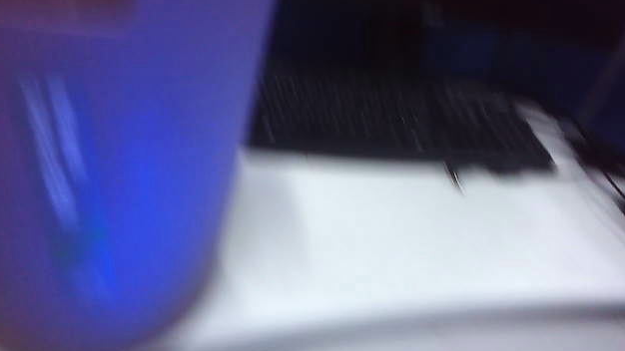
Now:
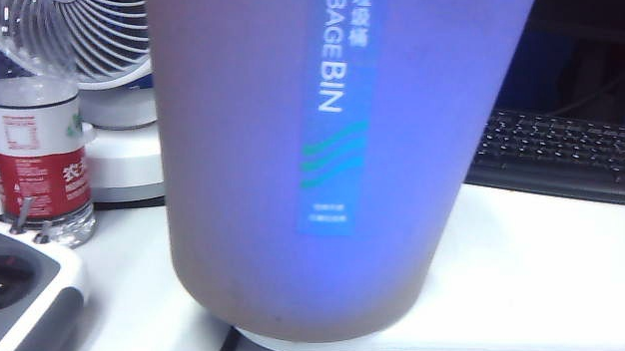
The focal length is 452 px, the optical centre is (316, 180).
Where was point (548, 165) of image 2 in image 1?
[341, 139]
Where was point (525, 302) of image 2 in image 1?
[294, 282]
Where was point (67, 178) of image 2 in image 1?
out of view
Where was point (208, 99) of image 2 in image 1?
out of view
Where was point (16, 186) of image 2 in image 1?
out of view
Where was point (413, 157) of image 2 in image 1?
[156, 230]
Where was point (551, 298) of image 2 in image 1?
[316, 275]
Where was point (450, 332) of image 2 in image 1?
[229, 321]
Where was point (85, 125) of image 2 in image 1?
out of view
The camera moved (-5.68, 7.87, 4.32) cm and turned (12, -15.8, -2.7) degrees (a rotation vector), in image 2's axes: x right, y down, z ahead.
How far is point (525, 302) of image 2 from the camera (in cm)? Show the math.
Match in image 1: (294, 282)
Lens distortion: small
Corrected for the turn = (294, 282) rotated by (-12, 15.8, 2.7) degrees = (416, 394)
Disparity in x = 416 - 525 = -109 px
Pixels from centre = 416 - 316 = 100 px
Depth = (focal length × move right - pixels from centre × move ahead) / disparity = (452 × (-5.68) - 100 × 4.32) / (-109) = (-2567.36 - 432) / (-109) = -2999.36 / (-109) = 27.5 cm
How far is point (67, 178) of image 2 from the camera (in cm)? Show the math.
Match in image 1: out of view, so can't triangulate
Depth by eye ≈ 32.9 cm
